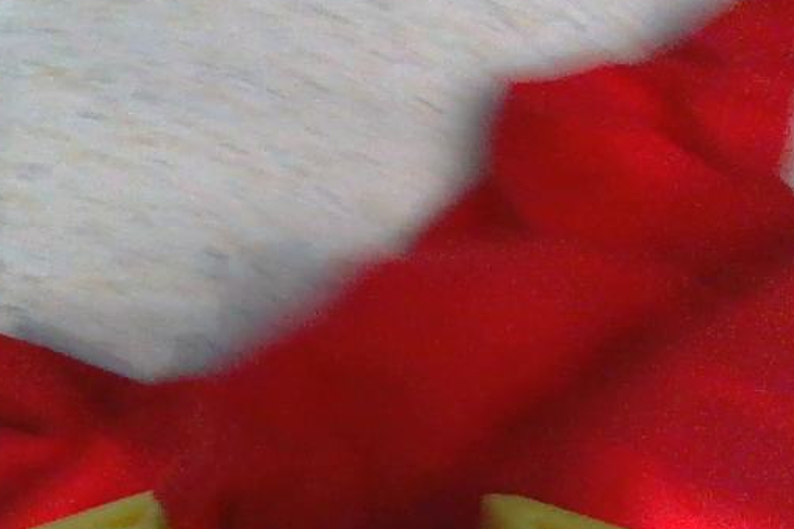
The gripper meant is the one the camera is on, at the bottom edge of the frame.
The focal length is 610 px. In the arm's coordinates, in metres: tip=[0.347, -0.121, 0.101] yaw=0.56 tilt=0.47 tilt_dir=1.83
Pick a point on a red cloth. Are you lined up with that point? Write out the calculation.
Red cloth: at (599, 341)
Where the gripper would land: (294, 408)
Gap right in the picture: about 0.060 m
Gap up in the picture: about 0.025 m
Picture right, in the arm's axes = (cos(yaw), sin(yaw)) = (cos(0.56), sin(0.56)) = (0.847, 0.531)
Picture up, in the arm's axes = (-sin(yaw), cos(yaw)) = (-0.531, 0.847)
Move = gap right * picture right + gap up * picture up = 0.060 * (0.847, 0.531) + 0.025 * (-0.531, 0.847) = (0.038, 0.053) m
Goal = tip + move = (0.347, -0.121) + (0.038, 0.053) = (0.385, -0.068) m
Length of the move = sqrt(0.038^2 + 0.053^2) = 0.065 m
Lined up (within 0.02 m)? 0.065 >= 0.02, so no
